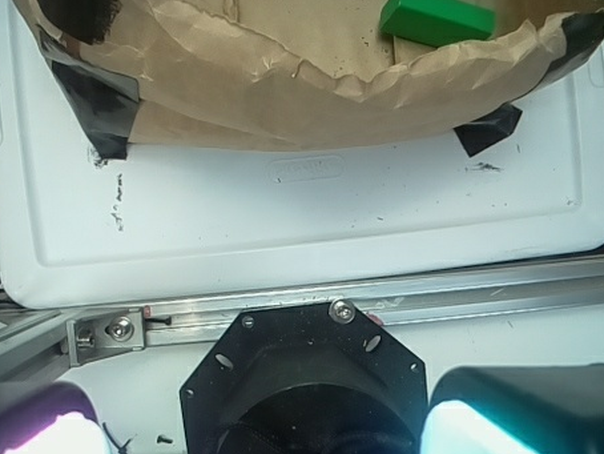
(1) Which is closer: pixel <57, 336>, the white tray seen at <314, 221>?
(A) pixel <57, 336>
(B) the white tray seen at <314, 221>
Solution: (A)
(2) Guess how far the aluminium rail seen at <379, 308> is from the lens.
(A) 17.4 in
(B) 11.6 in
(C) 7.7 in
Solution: (B)
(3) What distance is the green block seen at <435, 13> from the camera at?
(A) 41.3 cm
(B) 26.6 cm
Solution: (B)
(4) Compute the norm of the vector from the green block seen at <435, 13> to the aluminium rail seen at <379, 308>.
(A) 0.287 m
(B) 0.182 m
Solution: (B)
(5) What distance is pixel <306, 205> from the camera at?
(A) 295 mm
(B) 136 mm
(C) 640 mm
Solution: (A)
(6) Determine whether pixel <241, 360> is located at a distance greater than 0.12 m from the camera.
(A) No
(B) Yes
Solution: (B)
